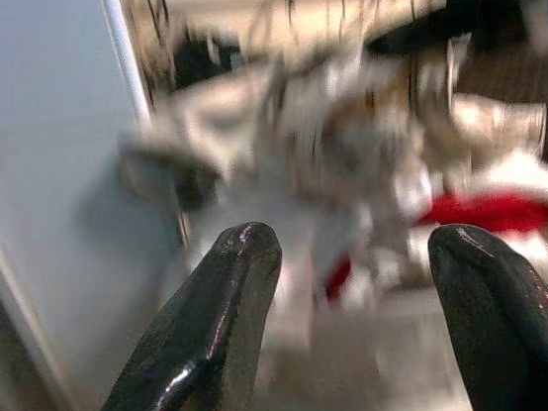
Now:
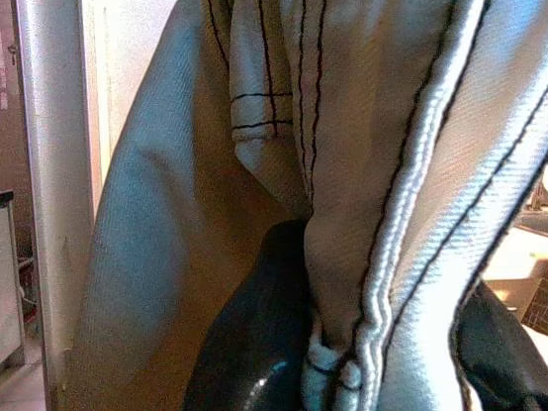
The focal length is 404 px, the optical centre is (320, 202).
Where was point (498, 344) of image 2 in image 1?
moved
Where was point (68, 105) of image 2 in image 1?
out of view
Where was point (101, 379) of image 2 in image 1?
out of view
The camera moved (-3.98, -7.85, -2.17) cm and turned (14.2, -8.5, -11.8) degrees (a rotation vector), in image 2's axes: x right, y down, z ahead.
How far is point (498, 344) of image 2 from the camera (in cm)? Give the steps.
Match in image 1: it moved, so can't triangulate
Depth ≈ 6.2 cm
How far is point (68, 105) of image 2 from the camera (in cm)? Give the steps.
Match in image 1: out of view, so can't triangulate
Depth ≈ 31.7 cm
